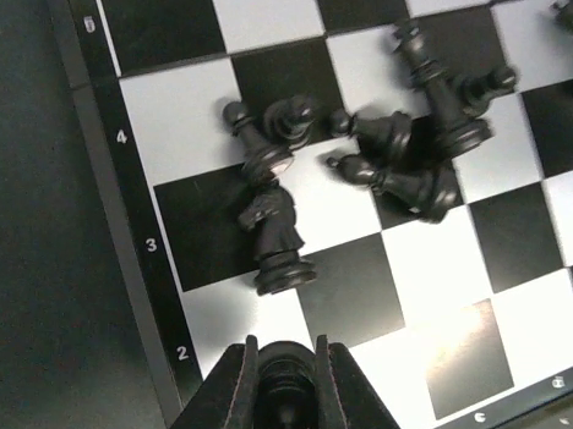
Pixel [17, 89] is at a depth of 14.3 cm.
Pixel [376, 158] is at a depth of 14.6 cm.
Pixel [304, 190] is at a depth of 14.6 cm.
